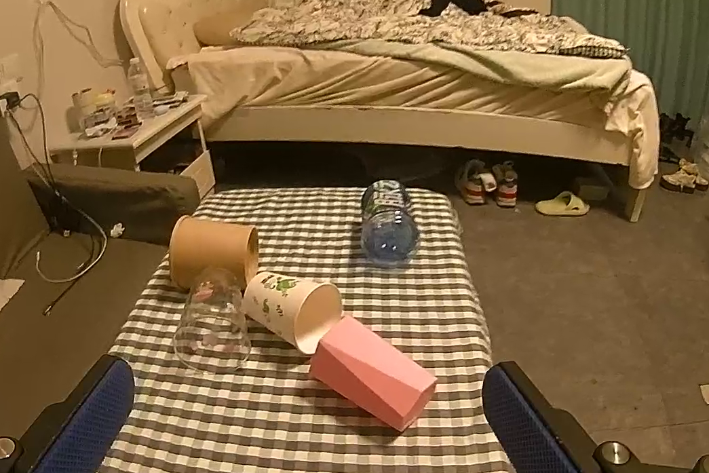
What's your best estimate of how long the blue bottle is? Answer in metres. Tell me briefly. It's 0.11 meters long.
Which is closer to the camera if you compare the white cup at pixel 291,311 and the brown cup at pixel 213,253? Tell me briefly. Going with the white cup.
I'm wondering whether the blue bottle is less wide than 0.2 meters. yes
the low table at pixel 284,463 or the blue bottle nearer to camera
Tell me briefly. The low table, it seems.
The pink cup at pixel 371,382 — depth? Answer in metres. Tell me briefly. Its depth is about 0.31 meters.
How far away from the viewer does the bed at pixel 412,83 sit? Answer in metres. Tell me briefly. The camera is 1.38 meters from the bed.
